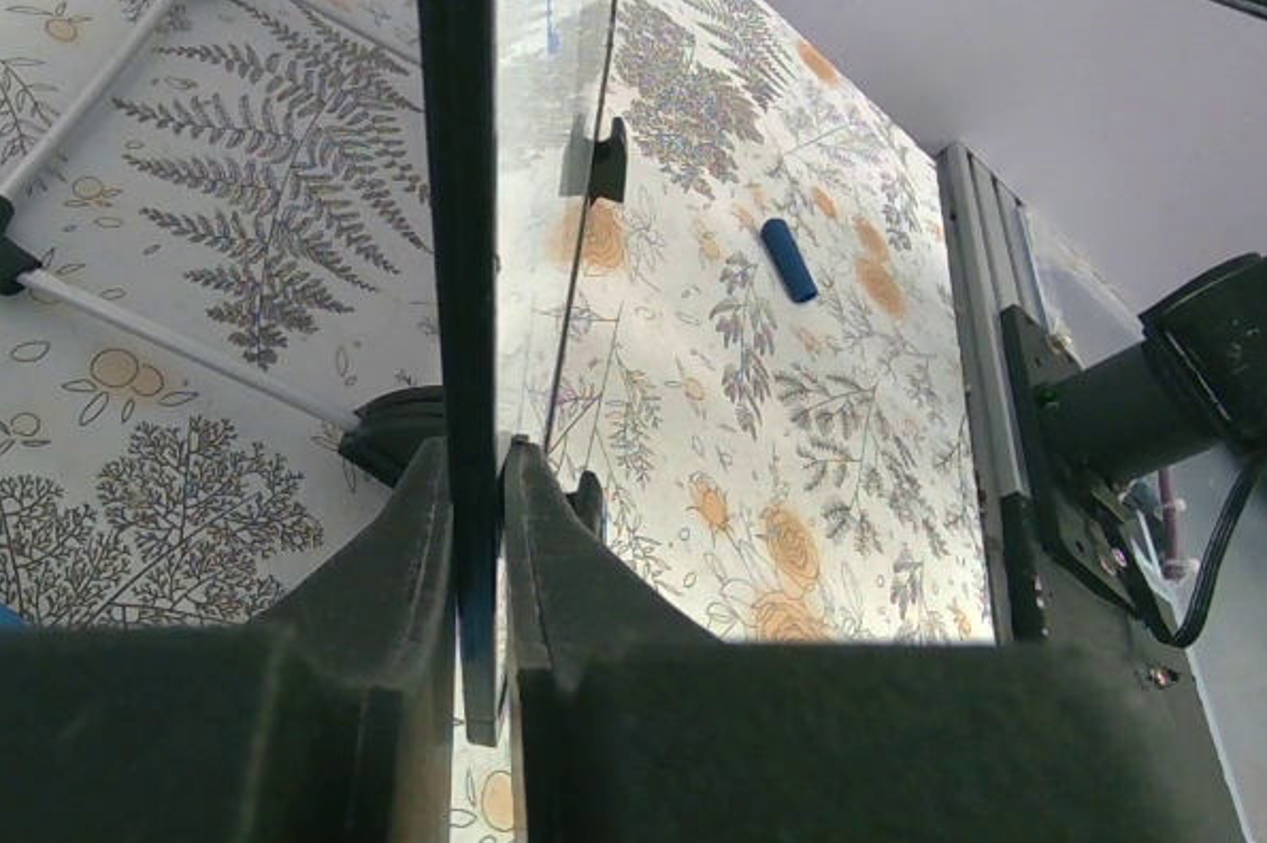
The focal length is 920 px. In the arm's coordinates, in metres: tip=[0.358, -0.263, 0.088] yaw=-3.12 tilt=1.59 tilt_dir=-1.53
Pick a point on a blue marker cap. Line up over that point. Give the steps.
Blue marker cap: pixel (791, 260)
Where the gripper would land: (284, 639)
Offset right in the picture ~ 0.215 m
Offset up in the picture ~ 0.236 m
Picture right, in the arm's axes = (cos(yaw), sin(yaw)) = (cos(-3.12), sin(-3.12)) = (-1.000, -0.022)
Picture up, in the arm's axes = (-sin(yaw), cos(yaw)) = (0.022, -1.000)
Move = offset right * picture right + offset up * picture up = 0.215 * (-1.000, -0.022) + 0.236 * (0.022, -1.000) = (-0.210, -0.241) m
New position = tip + move = (0.358, -0.263) + (-0.210, -0.241) = (0.148, -0.504) m
Length of the move = sqrt((-0.210)**2 + (-0.241)**2) = 0.320 m
Lined up before the move (within 0.02 m)? 0.320 >= 0.02, so no
